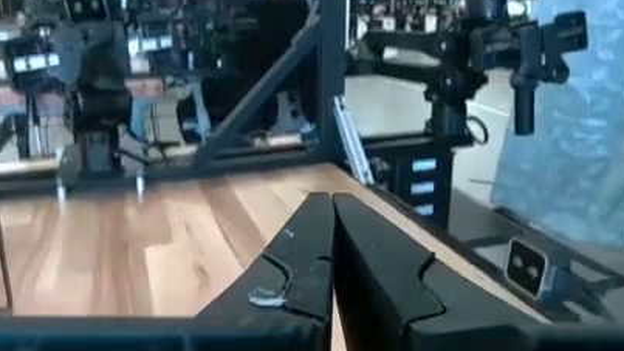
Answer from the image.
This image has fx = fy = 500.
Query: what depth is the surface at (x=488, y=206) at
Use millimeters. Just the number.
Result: 3083
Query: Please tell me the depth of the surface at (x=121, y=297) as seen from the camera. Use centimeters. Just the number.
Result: 47.9
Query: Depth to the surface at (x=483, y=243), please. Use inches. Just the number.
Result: 102.3
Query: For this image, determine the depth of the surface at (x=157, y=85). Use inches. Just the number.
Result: 71.0
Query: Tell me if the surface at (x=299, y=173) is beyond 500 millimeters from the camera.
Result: Yep
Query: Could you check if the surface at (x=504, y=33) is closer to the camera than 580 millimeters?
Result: Nope
